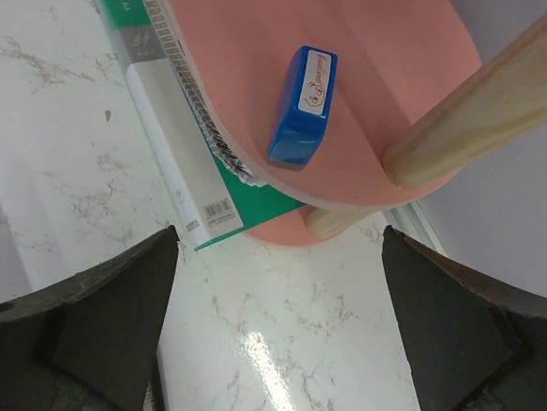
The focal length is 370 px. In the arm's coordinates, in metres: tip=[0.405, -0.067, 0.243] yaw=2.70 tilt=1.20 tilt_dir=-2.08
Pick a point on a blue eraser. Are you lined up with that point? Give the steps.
Blue eraser: at (304, 107)
Where the gripper would land if it went straight down: (243, 281)
Offset right in the picture ≈ 0.008 m
Offset up in the picture ≈ 0.049 m
Picture right, in the arm's axes = (cos(yaw), sin(yaw)) = (cos(2.70), sin(2.70)) = (-0.904, 0.427)
Picture up, in the arm's axes = (-sin(yaw), cos(yaw)) = (-0.427, -0.904)
Move = offset right × picture right + offset up × picture up = 0.008 × (-0.904, 0.427) + 0.049 × (-0.427, -0.904) = (-0.028, -0.041) m
Target = tip + move = (0.405, -0.067) + (-0.028, -0.041) = (0.377, -0.108) m
Length of the move = √((-0.028)² + (-0.041)²) = 0.050 m
Lined up (within 0.02 m)? 0.050 ≥ 0.02, so no
